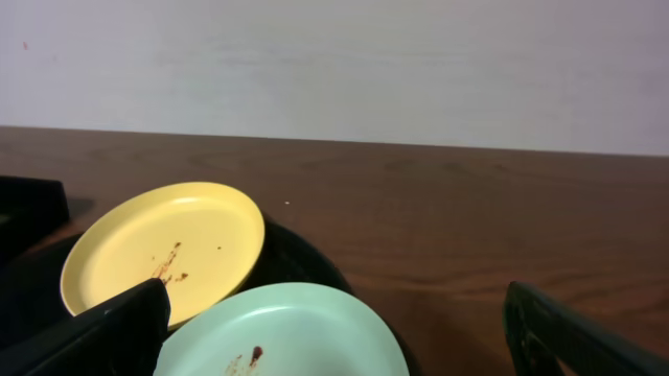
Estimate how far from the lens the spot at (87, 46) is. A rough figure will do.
roughly 61 centimetres
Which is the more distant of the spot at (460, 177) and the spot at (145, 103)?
the spot at (145, 103)
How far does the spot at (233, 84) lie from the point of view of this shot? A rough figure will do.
roughly 61 centimetres
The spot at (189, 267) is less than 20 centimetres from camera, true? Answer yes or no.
no
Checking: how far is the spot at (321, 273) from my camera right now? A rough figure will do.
roughly 33 centimetres
